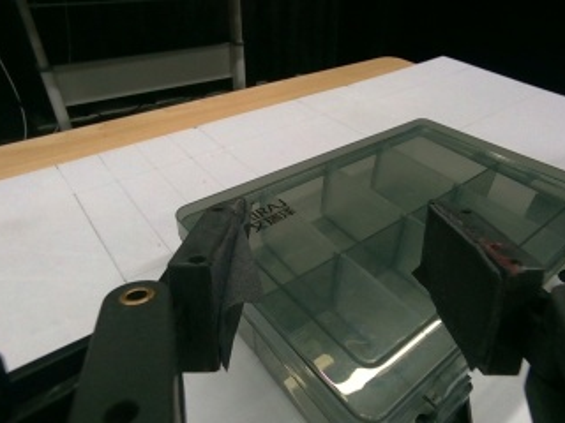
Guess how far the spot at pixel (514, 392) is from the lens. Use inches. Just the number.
6.5
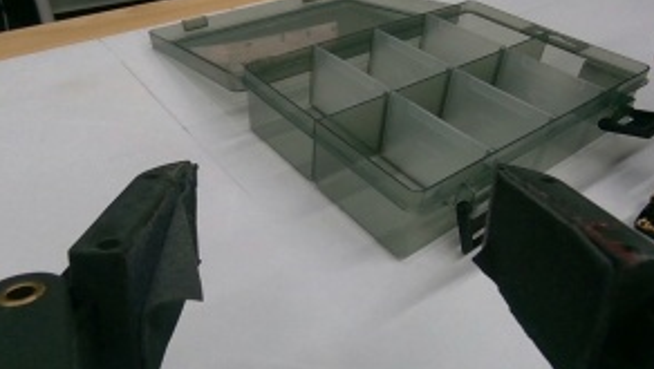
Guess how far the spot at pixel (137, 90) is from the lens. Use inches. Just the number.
12.4
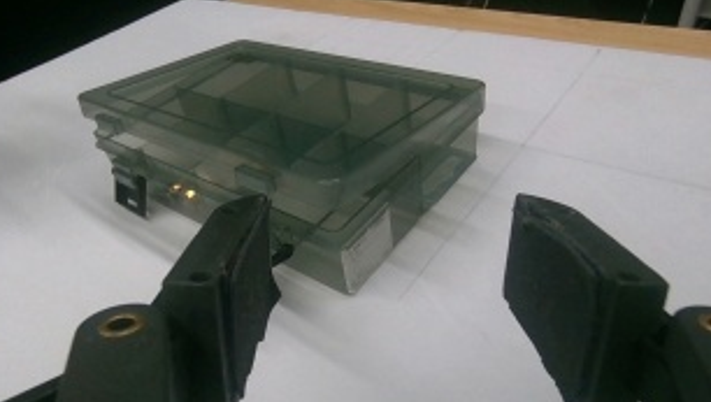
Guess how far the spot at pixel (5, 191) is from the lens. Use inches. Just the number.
13.6
